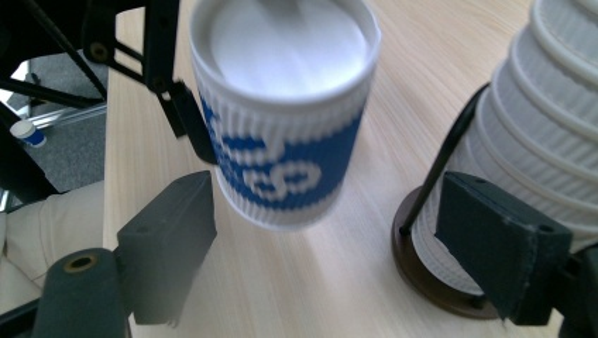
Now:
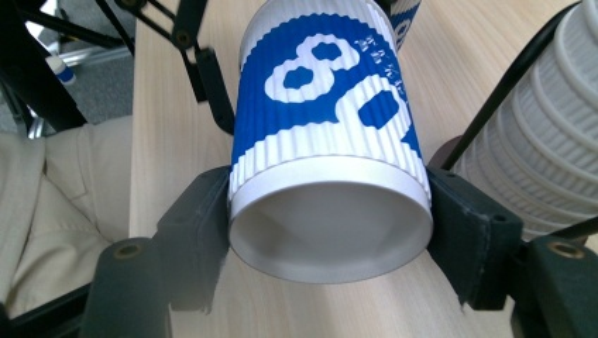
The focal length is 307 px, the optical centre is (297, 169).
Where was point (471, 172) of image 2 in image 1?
[431, 225]
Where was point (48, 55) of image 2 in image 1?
[18, 120]
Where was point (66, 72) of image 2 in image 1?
[36, 135]
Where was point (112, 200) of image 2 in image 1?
hidden
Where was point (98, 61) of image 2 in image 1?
[70, 121]
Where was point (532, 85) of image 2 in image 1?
[468, 150]
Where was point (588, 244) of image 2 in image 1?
hidden
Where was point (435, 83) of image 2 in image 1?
[393, 136]
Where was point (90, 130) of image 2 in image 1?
[55, 202]
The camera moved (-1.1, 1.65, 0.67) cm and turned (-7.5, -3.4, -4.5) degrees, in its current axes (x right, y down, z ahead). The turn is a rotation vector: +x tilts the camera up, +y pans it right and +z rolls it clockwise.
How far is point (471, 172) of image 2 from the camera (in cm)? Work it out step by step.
Same point in image 1: (431, 225)
Lens distortion: small
Corrected for the turn = (431, 225) rotated by (7.5, 3.4, 4.5) degrees = (447, 196)
Disparity in x = 447 - 471 = -24 px
Pixels from centre = 447 - 297 = 150 px
Depth = (focal length * move right - pixels from centre * move ahead) / disparity = (307 * (-1.1) - 150 * 0.67) / (-24) = (-337.7 - 100.5) / (-24) = -438.2 / (-24) = 18.3 cm
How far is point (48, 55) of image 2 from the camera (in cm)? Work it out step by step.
Same point in image 1: (18, 120)
Lens distortion: small
Corrected for the turn = (18, 120) rotated by (7.5, 3.4, 4.5) degrees = (47, 60)
Disparity in y = 60 - 55 = 5 px, too small to triangulate
Estimated depth: about 120.8 cm
